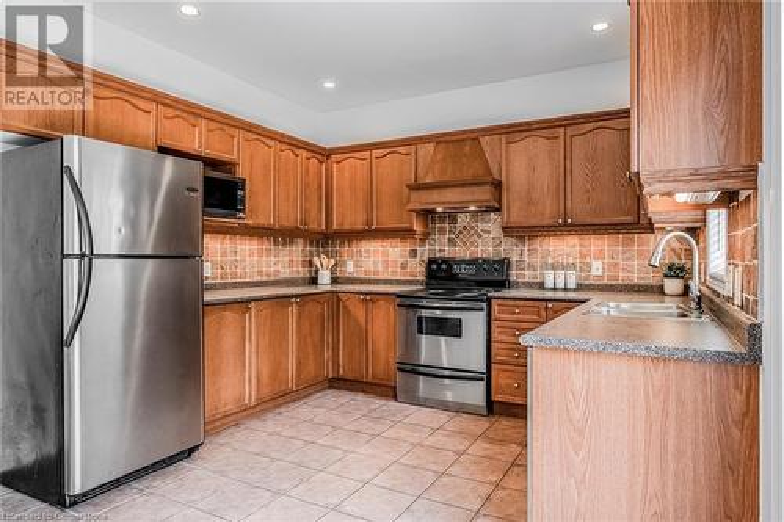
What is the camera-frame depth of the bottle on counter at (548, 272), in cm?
399.6
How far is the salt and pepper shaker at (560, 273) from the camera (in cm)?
395.1
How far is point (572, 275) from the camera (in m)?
3.922
